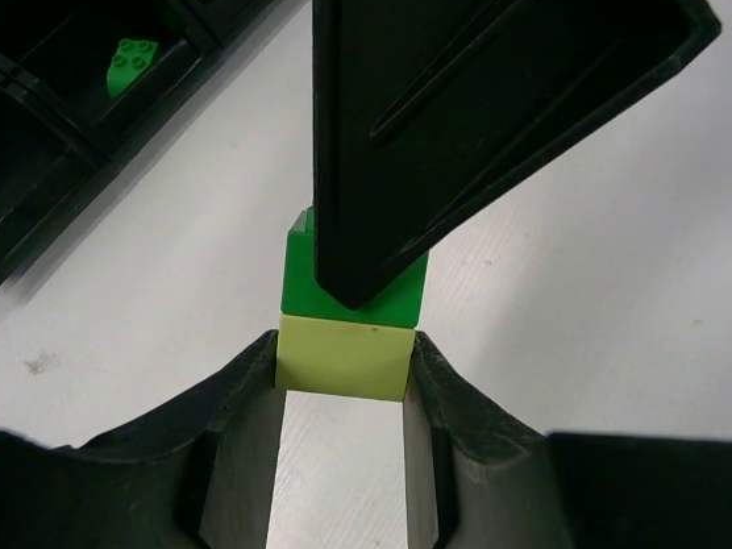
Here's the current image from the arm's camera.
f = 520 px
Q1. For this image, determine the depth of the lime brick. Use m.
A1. 0.121

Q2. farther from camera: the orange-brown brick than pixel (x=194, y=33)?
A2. no orange-brown brick visible

